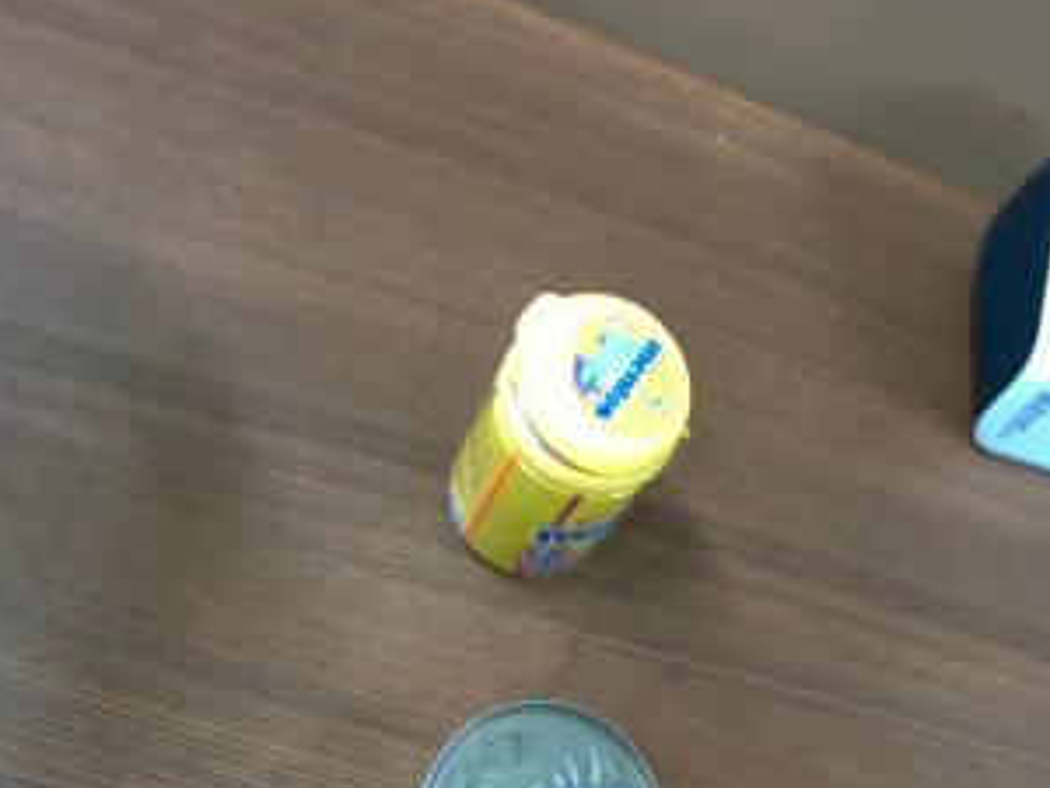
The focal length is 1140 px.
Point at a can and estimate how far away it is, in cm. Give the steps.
Position in the image: (582, 418)
Edges: (486, 400), (651, 476)
Size in pixels = √((651 - 486)² + (476 - 400)²) = 182 px
Real size ≈ 5.2 cm
Depth = focal length · real size / size in pixels = 1140 · 5.2 / 182 = 32.6 cm
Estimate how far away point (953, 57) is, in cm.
50.3
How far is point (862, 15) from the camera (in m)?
0.495
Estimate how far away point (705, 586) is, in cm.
41.7
